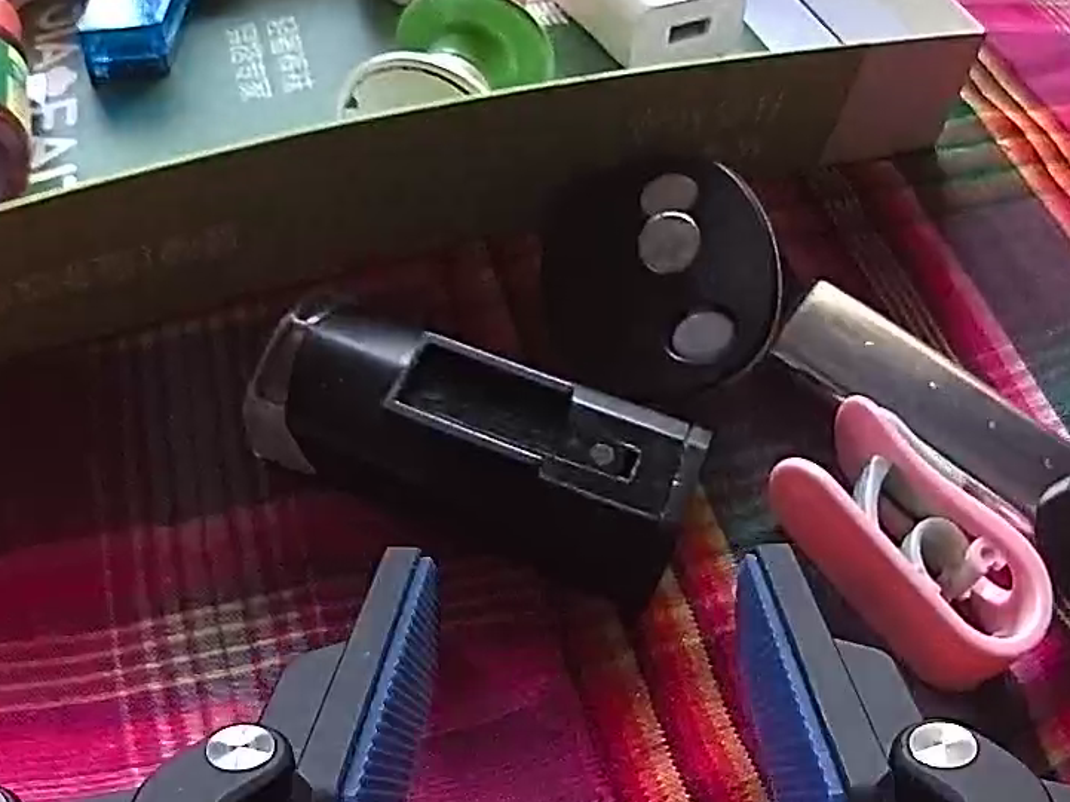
Operator: Give me the width of the black holder, please.
Robot: 25 mm
Operator: Which has the lower depth value, the green box or the black holder?
Robot: the black holder
Operator: What's the real length of the black holder, longest dimension?
Robot: 65 mm
